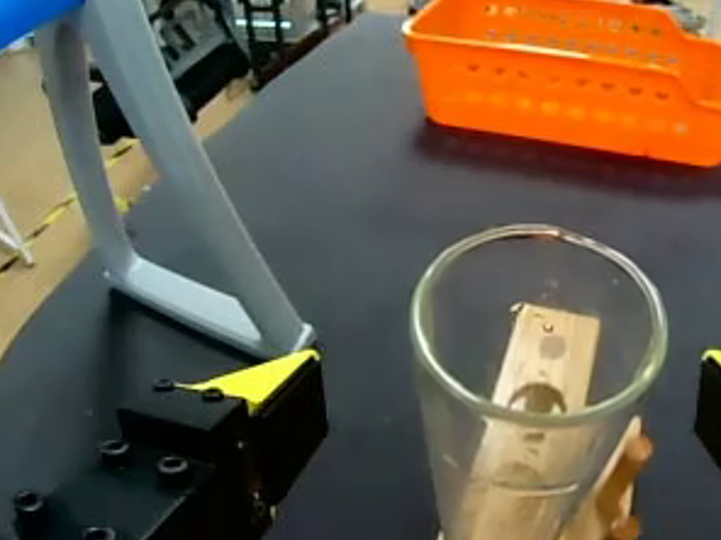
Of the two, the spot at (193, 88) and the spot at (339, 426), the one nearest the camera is the spot at (339, 426).
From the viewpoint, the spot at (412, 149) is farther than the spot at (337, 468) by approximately 170 mm.
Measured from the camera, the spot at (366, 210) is 371 mm away.
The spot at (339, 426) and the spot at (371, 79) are 374 mm apart.
